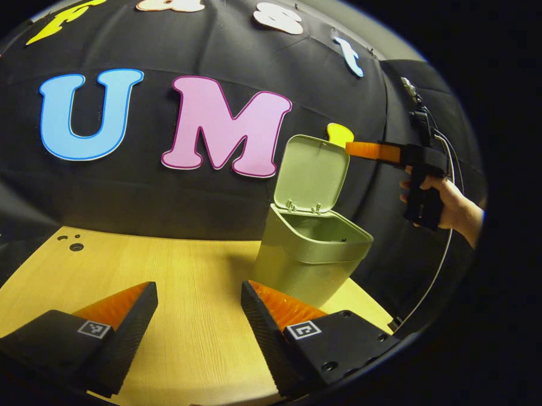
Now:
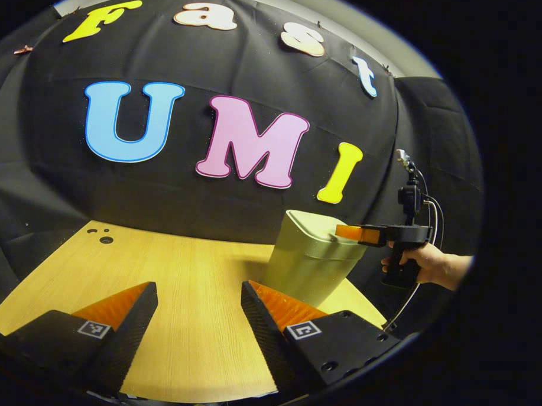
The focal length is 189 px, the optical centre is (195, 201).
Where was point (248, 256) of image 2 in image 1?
[232, 257]
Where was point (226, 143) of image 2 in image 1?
[194, 129]
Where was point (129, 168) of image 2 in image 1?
[91, 166]
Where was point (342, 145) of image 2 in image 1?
[331, 125]
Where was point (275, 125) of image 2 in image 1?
[251, 105]
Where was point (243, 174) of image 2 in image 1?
[217, 164]
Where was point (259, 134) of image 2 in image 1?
[233, 116]
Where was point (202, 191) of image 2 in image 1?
[173, 186]
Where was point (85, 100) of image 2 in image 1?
[40, 98]
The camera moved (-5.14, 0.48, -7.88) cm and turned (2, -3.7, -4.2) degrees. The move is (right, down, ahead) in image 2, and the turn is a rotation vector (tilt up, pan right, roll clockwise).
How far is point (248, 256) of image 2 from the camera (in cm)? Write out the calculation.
Same point in image 1: (232, 257)
Lens distortion: too large to triangulate
Estimated depth ≈ 69.1 cm
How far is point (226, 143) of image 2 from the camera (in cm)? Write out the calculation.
Same point in image 1: (194, 129)
Lens distortion: too large to triangulate
Estimated depth ≈ 55.7 cm
